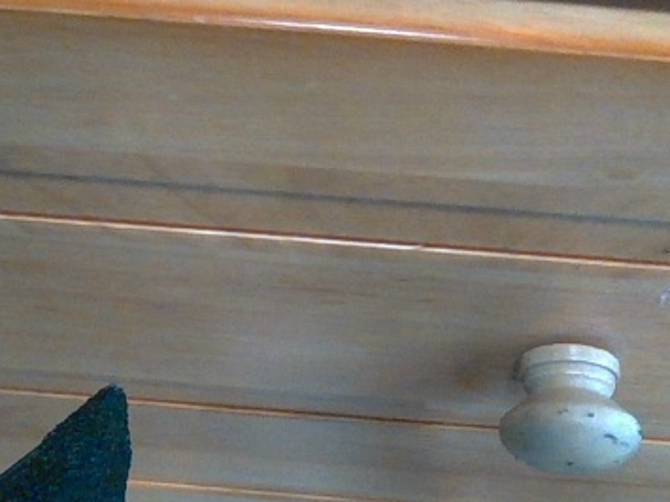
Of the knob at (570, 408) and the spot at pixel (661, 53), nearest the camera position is the spot at pixel (661, 53).
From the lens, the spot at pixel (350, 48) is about 8 cm away.
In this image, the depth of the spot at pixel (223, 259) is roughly 12 cm.
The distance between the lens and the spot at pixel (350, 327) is 13 cm.
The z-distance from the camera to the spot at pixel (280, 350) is 14 cm.
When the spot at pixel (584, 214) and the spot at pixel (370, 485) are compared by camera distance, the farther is the spot at pixel (370, 485).
